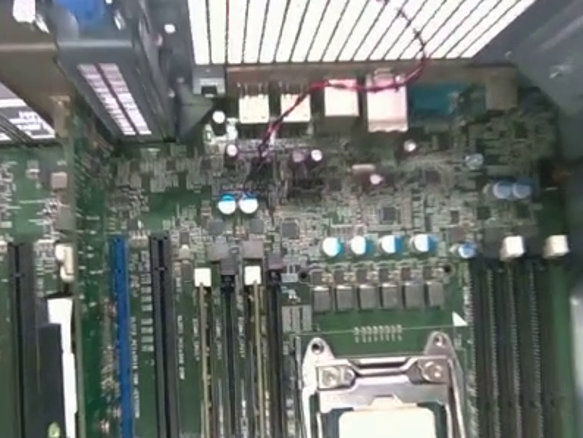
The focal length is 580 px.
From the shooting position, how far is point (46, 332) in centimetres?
18.2

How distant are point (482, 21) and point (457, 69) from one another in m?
0.044

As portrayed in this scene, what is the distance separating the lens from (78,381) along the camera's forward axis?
181mm

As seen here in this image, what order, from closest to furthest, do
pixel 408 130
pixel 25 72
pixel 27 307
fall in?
pixel 25 72 → pixel 27 307 → pixel 408 130

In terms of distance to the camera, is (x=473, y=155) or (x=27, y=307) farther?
(x=473, y=155)

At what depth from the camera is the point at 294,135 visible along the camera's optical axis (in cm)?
26.7

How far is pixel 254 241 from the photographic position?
258 millimetres

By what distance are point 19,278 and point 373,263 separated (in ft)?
0.517

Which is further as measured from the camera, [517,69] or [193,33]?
[517,69]

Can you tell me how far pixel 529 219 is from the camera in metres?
0.277

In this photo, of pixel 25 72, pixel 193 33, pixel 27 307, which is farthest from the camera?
pixel 27 307

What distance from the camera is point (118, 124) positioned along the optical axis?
23.0 centimetres

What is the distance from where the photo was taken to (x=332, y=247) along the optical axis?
0.849ft

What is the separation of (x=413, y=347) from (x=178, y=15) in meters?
0.172

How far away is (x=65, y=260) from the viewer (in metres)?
0.188

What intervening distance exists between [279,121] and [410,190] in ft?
0.225

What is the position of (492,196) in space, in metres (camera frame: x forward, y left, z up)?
(0.274, -0.093, 0.010)

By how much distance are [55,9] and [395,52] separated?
0.129 metres

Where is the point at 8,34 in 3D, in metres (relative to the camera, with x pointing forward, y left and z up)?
(0.151, 0.074, 0.048)

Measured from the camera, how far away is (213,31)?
19.9cm

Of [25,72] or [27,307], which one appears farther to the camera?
[27,307]

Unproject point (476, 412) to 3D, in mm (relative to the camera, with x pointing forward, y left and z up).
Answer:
(264, -84, -88)

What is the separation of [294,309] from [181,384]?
0.060 metres
